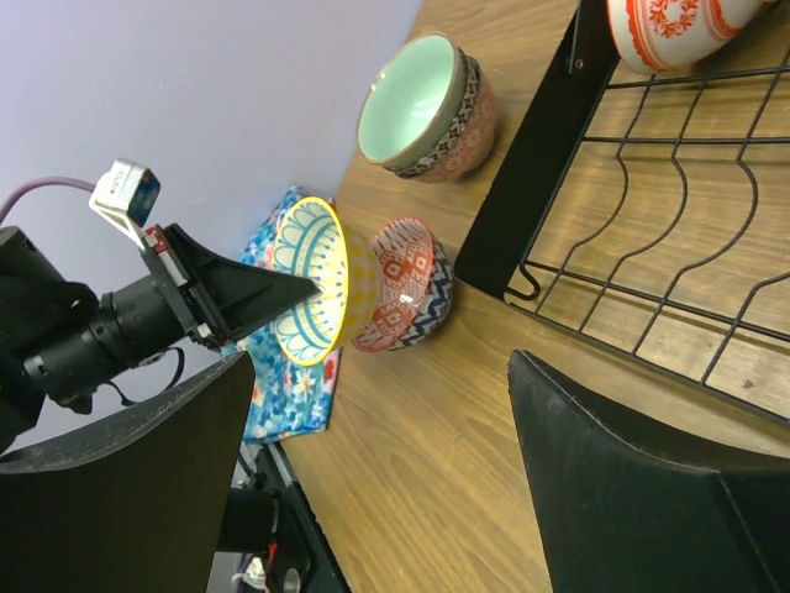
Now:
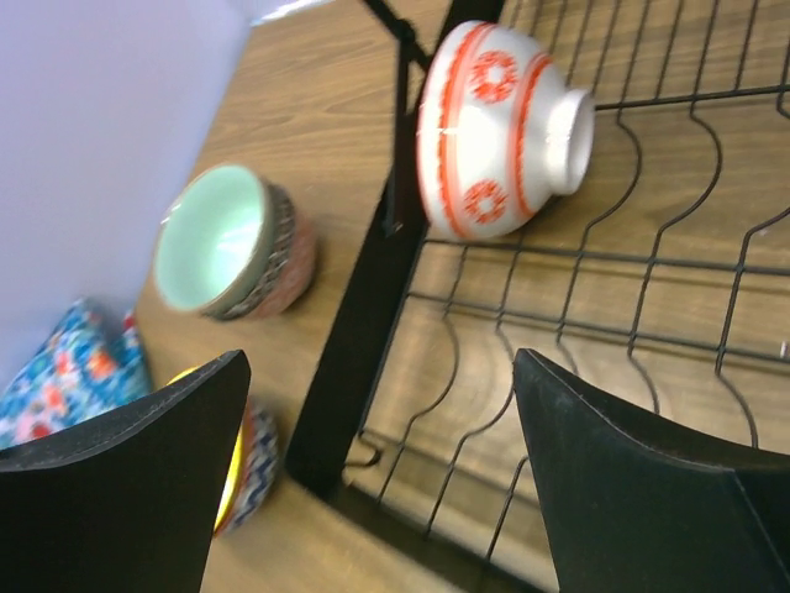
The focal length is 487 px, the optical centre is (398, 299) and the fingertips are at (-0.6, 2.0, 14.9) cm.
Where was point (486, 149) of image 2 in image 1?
out of view
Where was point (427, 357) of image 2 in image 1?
[595, 204]
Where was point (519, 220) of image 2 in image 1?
[713, 37]
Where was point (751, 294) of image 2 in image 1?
out of view
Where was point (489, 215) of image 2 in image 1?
[676, 25]
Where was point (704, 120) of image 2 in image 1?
out of view
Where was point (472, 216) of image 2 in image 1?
[657, 28]
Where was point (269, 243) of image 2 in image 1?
[457, 101]
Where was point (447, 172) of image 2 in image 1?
out of view
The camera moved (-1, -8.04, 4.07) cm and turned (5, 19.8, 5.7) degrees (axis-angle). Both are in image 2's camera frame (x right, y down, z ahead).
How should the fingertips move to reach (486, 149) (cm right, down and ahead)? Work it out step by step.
In image 1: out of view, so can't triangulate
Depth by eye ≈ 21.7 cm
Right of the camera = (x - centre x) × depth / focal length = (486 - 398) × 21.7 / 487 = 3.9 cm
Down from the camera = (y - centre y) × depth / focal length = (149 - 299) × 21.7 / 487 = -6.7 cm
From the fingertips = (right, down, depth) - fingertips = (3.9, -6.7, 21.7) - (-0.6, 2.0, 14.9) = (4.5, -8.7, 6.8) cm
Would closing now pinch that exact spot? no
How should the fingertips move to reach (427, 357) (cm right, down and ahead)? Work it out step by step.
In image 1: (595, 204)
Lens distortion: small
With the camera's turn undone = (595, 204) rotated by (-5, -19.8, -5.7) degrees = (408, 243)
Parallax in y = 243 - 357 = -114 px
Pixels from centre = 243 - 299 = -56 px
Depth = (focal length × move down - pixels from centre × move ahead) / parallax = (487 × (-8.04) - (-56) × 4.07) / (-114) = (-3915.48 - (-227.92)) / (-114) = -3687.56 / (-114) = 32.3 cm
Right of the camera = (x - centre x) × depth / focal length = (427 - 398) × 32.3 / 487 = 1.9 cm
Down from the camera = (y - centre y) × depth / focal length = (357 - 299) × 32.3 / 487 = 3.8 cm
From the fingertips = (right, down, depth) - fingertips = (1.9, 3.8, 32.3) - (-0.6, 2.0, 14.9) = (2.5, 1.8, 17.4) cm
Would closing now pinch that exact spot? no
